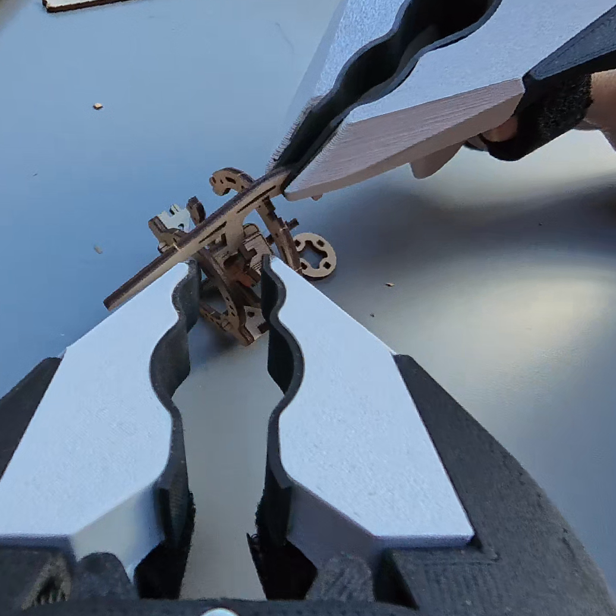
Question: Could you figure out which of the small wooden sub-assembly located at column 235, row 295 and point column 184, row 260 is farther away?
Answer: small wooden sub-assembly located at column 235, row 295

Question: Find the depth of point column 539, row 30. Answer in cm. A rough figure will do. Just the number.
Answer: 13

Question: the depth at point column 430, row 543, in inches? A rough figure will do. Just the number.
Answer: 3

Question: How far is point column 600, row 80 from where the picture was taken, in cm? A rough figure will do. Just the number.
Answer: 19

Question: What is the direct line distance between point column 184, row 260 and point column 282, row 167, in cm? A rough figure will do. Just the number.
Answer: 4

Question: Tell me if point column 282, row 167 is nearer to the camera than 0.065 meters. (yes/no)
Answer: No.

